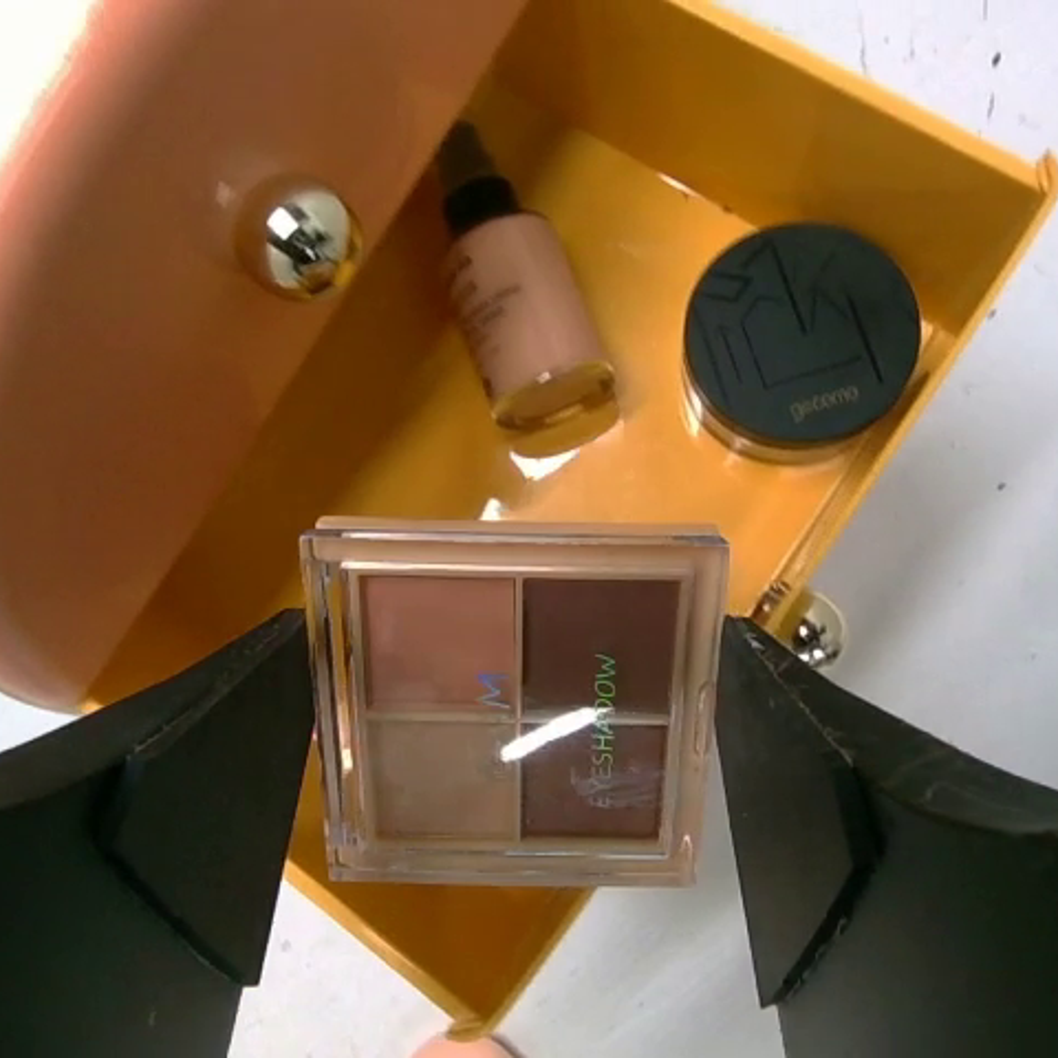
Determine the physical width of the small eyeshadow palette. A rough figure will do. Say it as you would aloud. six centimetres
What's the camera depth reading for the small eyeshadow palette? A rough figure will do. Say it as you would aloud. fourteen centimetres
